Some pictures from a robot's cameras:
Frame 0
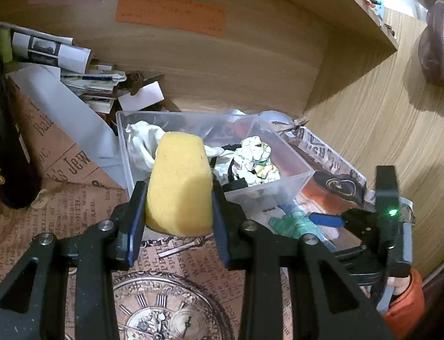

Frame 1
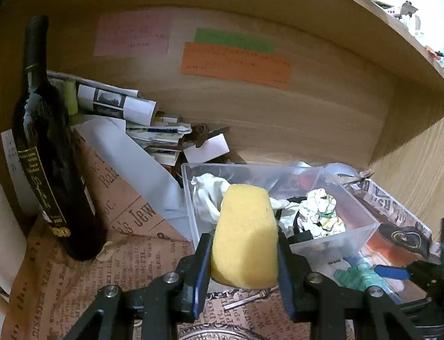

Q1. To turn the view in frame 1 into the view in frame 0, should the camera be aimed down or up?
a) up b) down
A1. b

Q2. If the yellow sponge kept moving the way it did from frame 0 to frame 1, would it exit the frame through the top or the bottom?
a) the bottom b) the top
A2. a

